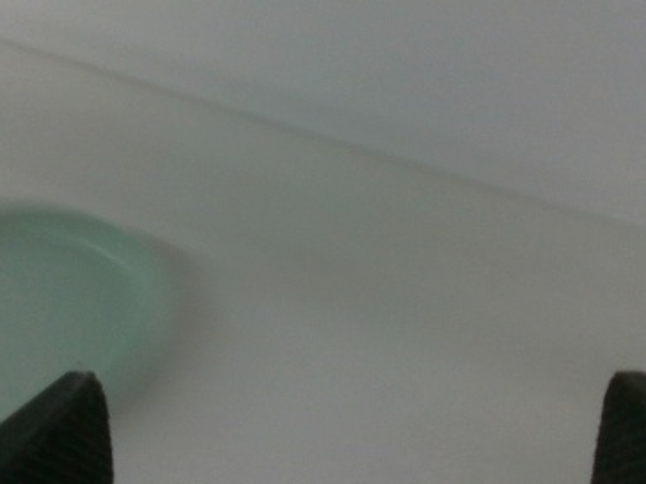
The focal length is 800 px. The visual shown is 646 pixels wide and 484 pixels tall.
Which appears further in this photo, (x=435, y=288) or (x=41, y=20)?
(x=41, y=20)

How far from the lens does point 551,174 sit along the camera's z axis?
61.6 centimetres

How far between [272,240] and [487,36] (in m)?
0.210

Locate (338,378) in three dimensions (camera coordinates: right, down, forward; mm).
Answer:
(9, 78, 462)

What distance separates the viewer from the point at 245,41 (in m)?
0.631

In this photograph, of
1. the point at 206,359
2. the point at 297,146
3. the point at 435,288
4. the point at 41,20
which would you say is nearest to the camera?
the point at 206,359

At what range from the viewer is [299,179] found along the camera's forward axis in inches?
23.20

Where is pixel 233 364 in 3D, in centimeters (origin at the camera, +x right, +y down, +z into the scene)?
(-5.0, 6.9, 45.3)

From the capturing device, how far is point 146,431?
0.411 meters

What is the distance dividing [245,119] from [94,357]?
0.263 meters

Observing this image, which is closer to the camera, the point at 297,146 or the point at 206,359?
the point at 206,359

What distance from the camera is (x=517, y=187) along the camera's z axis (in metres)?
0.623

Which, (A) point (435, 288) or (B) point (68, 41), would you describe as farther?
(B) point (68, 41)

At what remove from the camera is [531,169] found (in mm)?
618

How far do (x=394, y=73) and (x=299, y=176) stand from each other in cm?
10.8

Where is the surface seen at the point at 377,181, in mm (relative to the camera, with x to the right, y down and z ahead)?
(41, -45, 603)

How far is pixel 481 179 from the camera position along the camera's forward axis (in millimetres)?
625

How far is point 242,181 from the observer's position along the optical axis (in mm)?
576

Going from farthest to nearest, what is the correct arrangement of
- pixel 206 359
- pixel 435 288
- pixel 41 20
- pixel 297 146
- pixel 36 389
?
pixel 41 20 > pixel 297 146 > pixel 435 288 > pixel 206 359 > pixel 36 389

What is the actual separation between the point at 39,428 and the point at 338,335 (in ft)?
1.289

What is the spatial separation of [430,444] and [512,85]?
277 millimetres

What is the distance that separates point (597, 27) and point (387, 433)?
1.001ft

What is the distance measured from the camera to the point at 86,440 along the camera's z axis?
0.107 m
